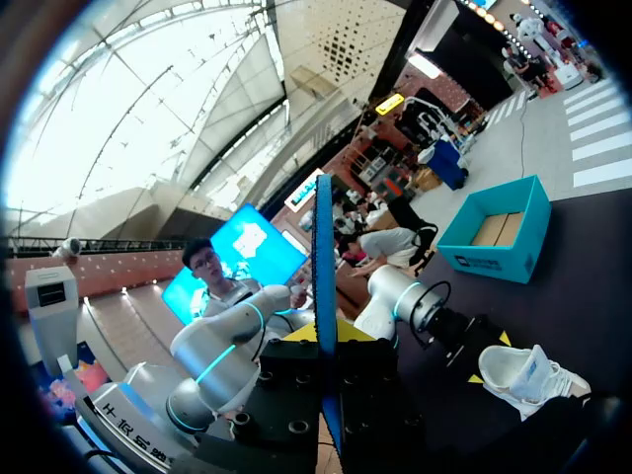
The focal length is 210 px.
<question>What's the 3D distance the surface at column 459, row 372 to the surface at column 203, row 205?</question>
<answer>~6.51 m</answer>
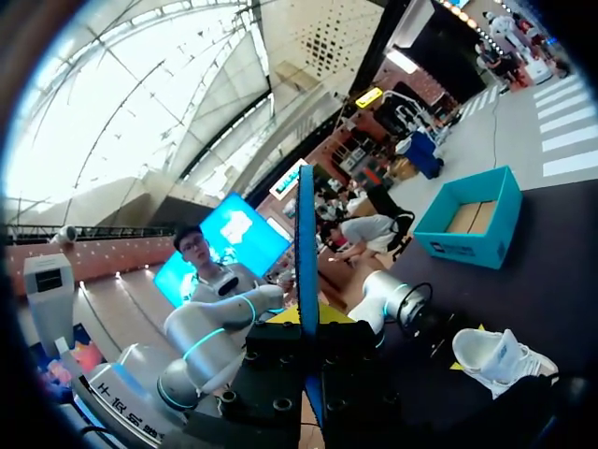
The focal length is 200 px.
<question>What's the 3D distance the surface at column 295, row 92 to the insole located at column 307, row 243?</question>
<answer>~7.02 m</answer>
